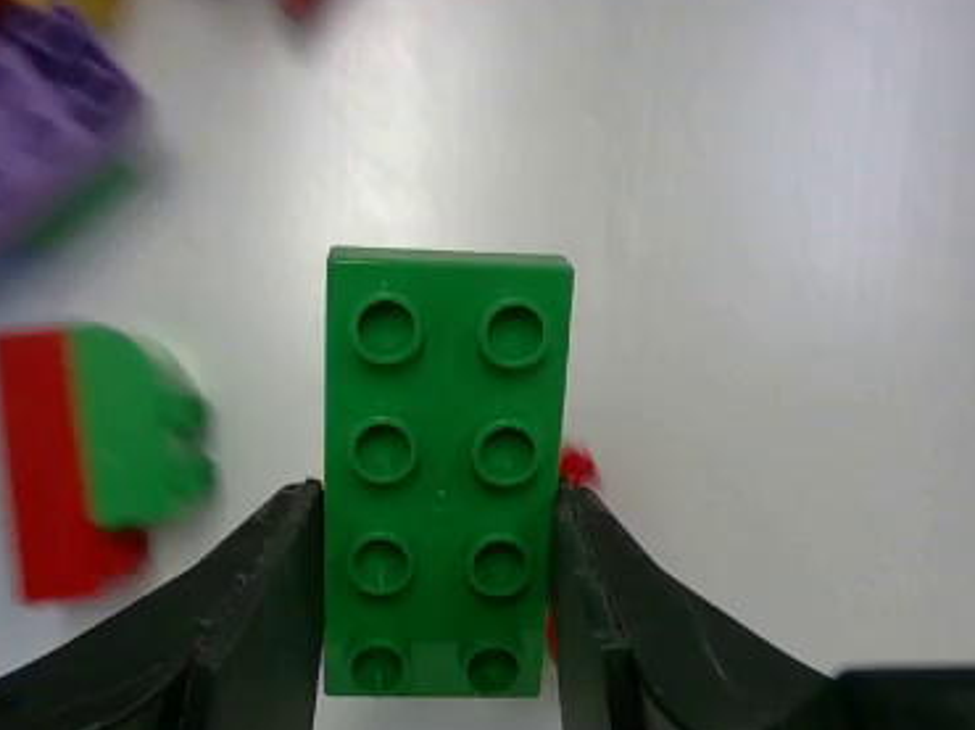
Input: Which edge of the photo, left or right, is the purple brick at 32,119 nearer to?
Output: Left
Input: With depth measured from the camera, does `depth(the green brick at 449,343) > depth(the purple brick at 32,119)` hold?
Output: No
Input: Sorting the image centre and the purple brick at 32,119 by x descending, which comes first, the object or the centre?
Output: The centre
Input: If a lamp at the camera lit two equally pale objects, which would get less light, the green brick at 449,343 or the purple brick at 32,119?
Output: The purple brick
Input: If a horizontal line sweeps down the photo from its top edge, which would it touch first, the purple brick at 32,119 or the green brick at 449,343?
Output: The purple brick
